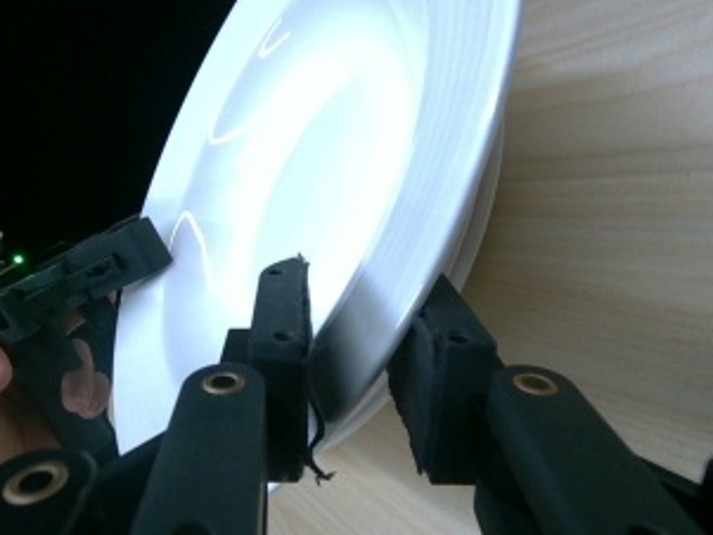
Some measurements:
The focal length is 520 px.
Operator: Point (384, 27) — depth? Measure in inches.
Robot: about 6.9 in
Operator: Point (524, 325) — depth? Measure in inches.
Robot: about 6.5 in
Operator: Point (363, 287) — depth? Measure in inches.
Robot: about 3.6 in
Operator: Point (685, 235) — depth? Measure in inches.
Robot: about 5.5 in
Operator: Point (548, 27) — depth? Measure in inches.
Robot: about 7.7 in
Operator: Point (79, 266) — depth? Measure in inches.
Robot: about 8.4 in
